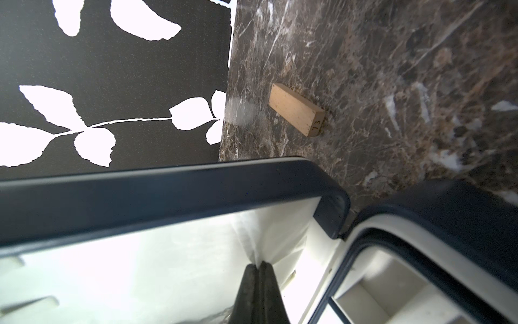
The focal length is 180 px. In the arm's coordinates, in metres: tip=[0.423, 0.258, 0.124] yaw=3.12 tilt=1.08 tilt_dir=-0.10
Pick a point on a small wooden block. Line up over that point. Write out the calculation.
Small wooden block: pixel (303, 114)
Going straight down, the gripper lands at: (320, 239)
Offset right in the image ≈ -0.078 m
Offset up in the image ≈ 0.059 m
Image right, in the arm's axes = (cos(yaw), sin(yaw)) = (cos(3.12), sin(3.12)) = (-1.000, 0.022)
Image up, in the arm's axes = (-sin(yaw), cos(yaw)) = (-0.022, -1.000)
Move = offset right · image right + offset up · image up = -0.078 · (-1.000, 0.022) + 0.059 · (-0.022, -1.000) = (0.077, -0.061) m
Target = tip + move = (0.423, 0.258) + (0.077, -0.061) = (0.500, 0.197) m
Length of the move = √(0.077² + (-0.061)²) = 0.098 m
Lined up to begin with (within 0.02 m)? 0.098 ≥ 0.02, so no
